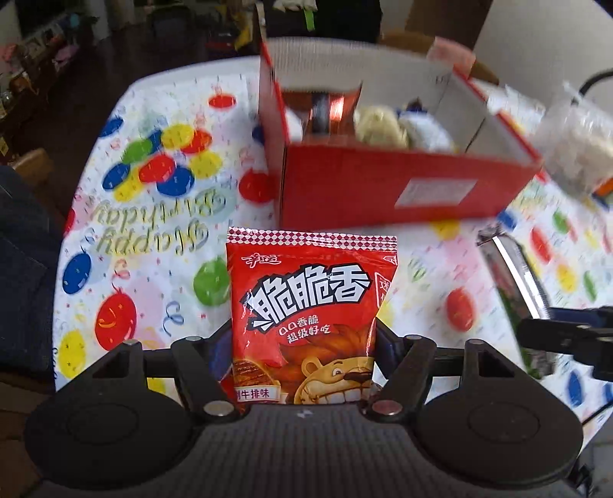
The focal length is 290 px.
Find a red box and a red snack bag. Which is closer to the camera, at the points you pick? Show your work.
Red box: pixel (402, 184), depth ~ 21.7 cm
Red snack bag: pixel (307, 318), depth ~ 13.2 cm
Comparison: 13.2 < 21.7
Closer to the camera: red snack bag
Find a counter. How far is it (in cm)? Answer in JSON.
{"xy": [153, 245], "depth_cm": 24.2}
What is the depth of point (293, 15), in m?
1.30
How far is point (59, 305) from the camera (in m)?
0.20
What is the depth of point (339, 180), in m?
0.20
